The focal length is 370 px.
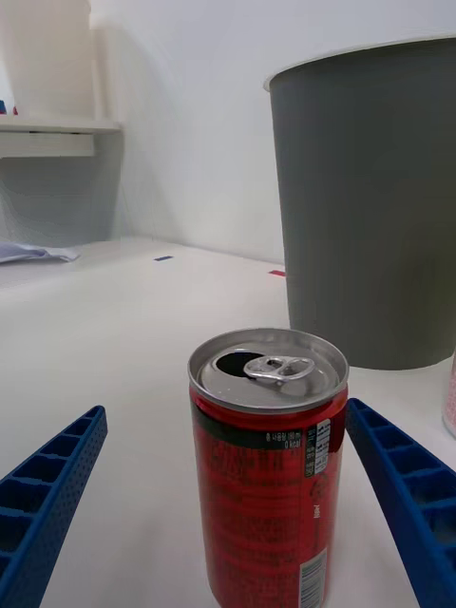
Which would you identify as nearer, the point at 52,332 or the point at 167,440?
the point at 167,440

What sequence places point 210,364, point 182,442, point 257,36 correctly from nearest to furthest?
point 210,364 → point 182,442 → point 257,36

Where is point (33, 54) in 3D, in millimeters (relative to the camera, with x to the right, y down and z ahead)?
(-384, -498, 734)

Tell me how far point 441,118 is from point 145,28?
2.330 ft

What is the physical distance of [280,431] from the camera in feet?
0.332

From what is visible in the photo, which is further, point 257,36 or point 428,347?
point 257,36

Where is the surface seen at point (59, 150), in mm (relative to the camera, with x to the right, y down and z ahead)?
(-393, -363, 868)

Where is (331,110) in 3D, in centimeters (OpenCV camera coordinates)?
(6.9, -12.9, 24.5)

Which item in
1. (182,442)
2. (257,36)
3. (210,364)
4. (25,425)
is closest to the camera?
(210,364)

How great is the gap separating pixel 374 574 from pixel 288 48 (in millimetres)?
599

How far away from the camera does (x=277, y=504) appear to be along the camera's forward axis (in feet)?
0.364

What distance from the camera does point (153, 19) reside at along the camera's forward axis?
695 millimetres

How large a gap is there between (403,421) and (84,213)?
105.7cm

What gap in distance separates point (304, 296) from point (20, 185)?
140.8 cm

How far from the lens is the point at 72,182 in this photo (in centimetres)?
107.8

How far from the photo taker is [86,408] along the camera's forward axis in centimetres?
27.7

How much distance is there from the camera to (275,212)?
0.623m

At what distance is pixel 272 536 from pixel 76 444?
70 mm

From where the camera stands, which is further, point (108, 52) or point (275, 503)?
point (108, 52)

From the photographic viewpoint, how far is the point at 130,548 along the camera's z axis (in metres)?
0.173

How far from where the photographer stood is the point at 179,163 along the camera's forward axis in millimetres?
757

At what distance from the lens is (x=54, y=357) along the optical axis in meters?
0.354

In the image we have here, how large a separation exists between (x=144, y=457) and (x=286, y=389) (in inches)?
5.99
